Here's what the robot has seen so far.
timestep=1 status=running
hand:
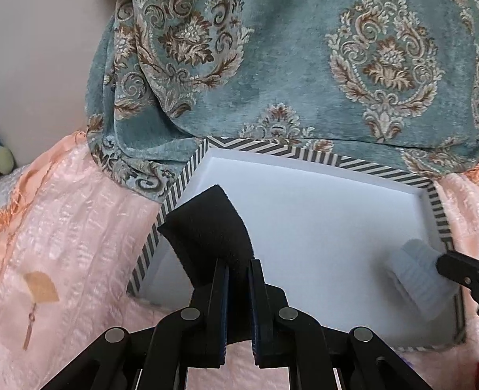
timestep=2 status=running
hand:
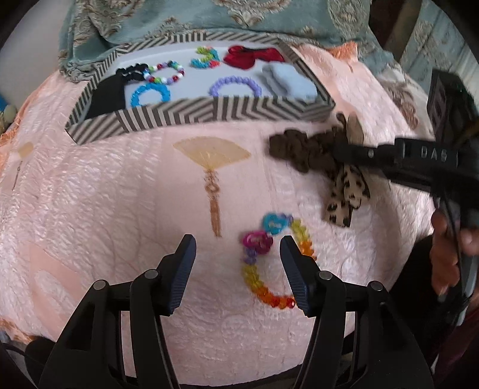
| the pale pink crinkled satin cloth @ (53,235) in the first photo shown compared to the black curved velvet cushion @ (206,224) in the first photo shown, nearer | The black curved velvet cushion. |
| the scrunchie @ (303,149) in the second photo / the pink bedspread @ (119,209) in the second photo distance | 17.4 centimeters. |
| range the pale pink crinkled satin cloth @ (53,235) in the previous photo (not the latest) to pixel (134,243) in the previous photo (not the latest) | 13.3 centimeters. |
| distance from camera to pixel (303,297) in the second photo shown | 6.9 centimeters. |
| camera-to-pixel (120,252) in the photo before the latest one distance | 22.9 centimeters. |
